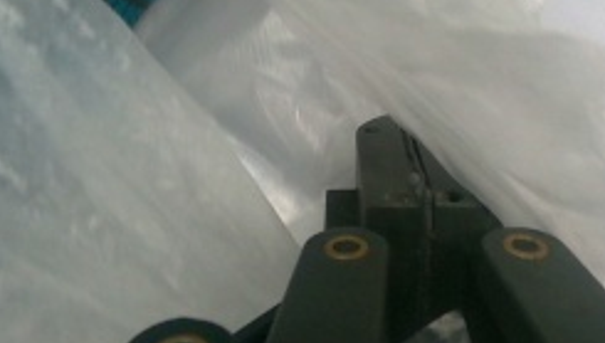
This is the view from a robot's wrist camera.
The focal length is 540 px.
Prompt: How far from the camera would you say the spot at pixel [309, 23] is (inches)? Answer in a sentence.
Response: The spot at pixel [309, 23] lies at roughly 4.4 in from the camera.

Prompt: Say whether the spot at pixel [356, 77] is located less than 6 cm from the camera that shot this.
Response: no

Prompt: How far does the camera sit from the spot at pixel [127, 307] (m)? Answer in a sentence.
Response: The camera sees the spot at pixel [127, 307] at a depth of 0.102 m.

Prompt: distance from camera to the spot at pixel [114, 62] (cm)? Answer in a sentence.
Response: From the viewpoint of this photo, the spot at pixel [114, 62] is 11.6 cm away.

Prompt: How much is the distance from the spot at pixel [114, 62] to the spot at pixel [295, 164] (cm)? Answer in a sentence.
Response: The real-world distance between the spot at pixel [114, 62] and the spot at pixel [295, 164] is approximately 4.5 cm.

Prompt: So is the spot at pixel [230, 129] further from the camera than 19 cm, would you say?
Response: no

